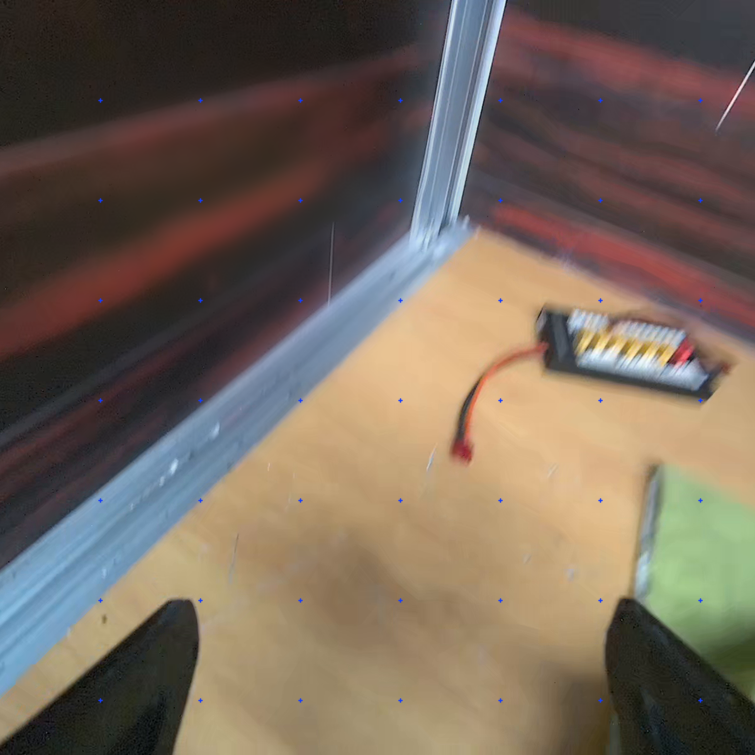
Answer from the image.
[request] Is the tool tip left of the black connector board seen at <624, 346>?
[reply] yes
